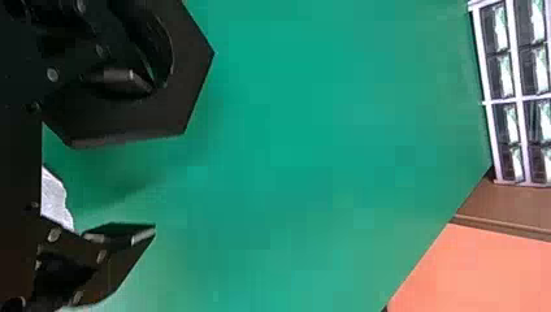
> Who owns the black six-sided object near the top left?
The photo can't show who owns it, so I can't tell.
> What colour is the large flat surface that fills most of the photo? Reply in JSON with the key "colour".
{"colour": "green"}
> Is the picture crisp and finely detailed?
No, it looks low in resolution, with soft, blocky patches.
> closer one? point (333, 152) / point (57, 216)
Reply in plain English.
For point (333, 152) versus point (57, 216), closer to the camera is point (57, 216).
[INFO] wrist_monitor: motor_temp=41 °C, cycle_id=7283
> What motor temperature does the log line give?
The log line gives a motor temperature of 41 °C.
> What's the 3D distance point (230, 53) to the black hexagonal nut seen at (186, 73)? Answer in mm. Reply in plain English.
The real-world distance between point (230, 53) and the black hexagonal nut seen at (186, 73) is approximately 77 millimeters.
